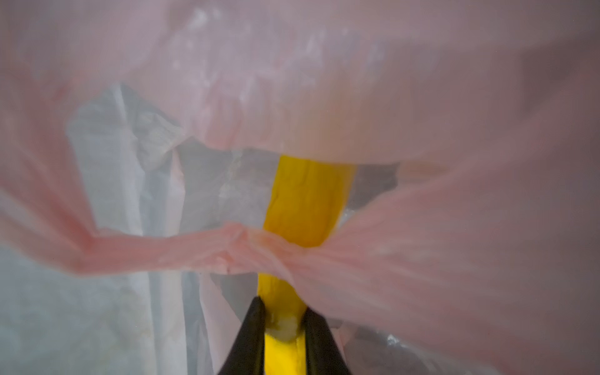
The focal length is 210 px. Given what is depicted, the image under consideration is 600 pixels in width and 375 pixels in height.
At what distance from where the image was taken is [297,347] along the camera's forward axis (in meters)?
0.09

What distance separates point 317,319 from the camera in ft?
0.27

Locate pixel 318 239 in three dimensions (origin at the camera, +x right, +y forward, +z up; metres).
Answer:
(0.014, 0.092, -0.021)

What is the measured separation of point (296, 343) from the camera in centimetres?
8.7

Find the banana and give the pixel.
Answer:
(305, 201)

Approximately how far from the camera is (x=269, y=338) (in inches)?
3.48

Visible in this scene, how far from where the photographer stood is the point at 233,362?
0.212 ft

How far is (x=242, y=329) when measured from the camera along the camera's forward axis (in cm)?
7.9

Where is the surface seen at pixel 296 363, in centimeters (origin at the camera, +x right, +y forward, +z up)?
(0.4, 8.7, -6.8)

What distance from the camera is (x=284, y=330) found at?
87mm

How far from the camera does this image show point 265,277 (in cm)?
9.0
